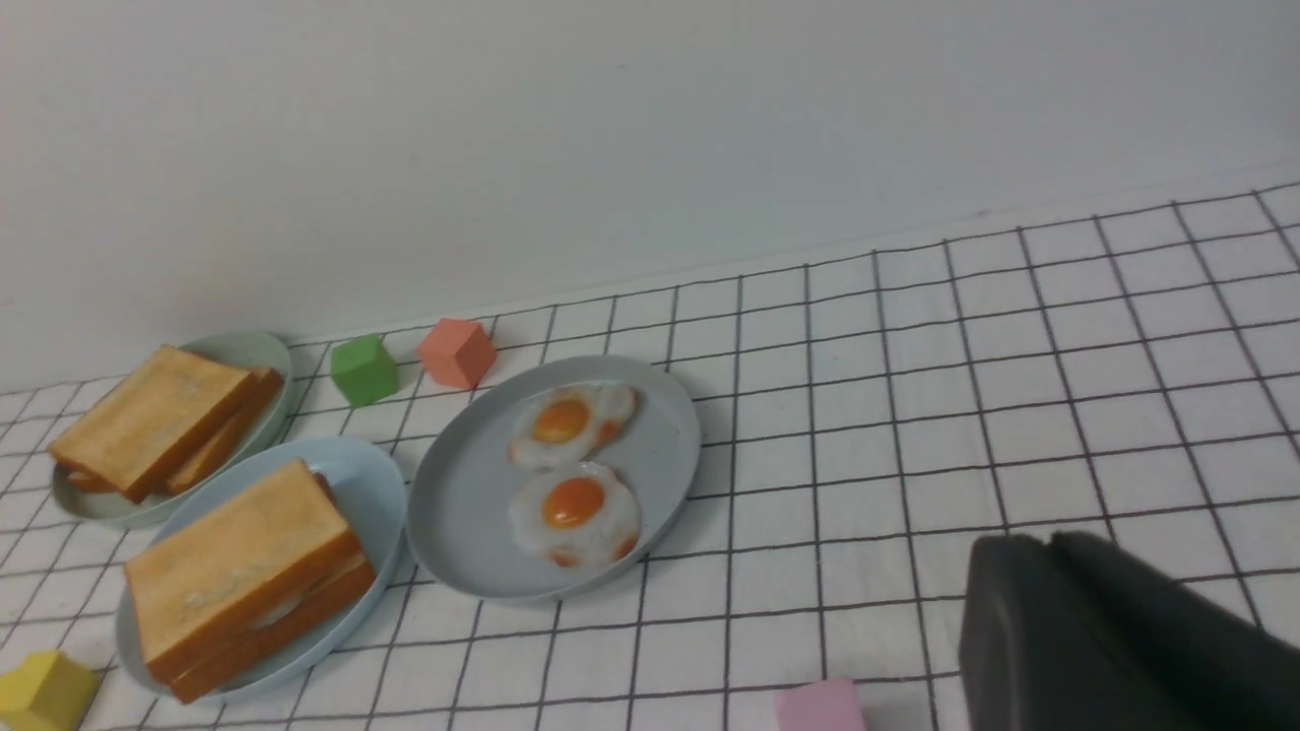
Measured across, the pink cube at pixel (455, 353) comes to 2 in.
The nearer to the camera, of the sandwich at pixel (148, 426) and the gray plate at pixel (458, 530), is the gray plate.
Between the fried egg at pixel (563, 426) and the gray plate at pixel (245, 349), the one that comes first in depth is the fried egg.
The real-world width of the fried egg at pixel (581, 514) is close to 3 in.
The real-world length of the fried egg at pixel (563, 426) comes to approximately 3 in.
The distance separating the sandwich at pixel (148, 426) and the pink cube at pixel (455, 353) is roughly 9 in.
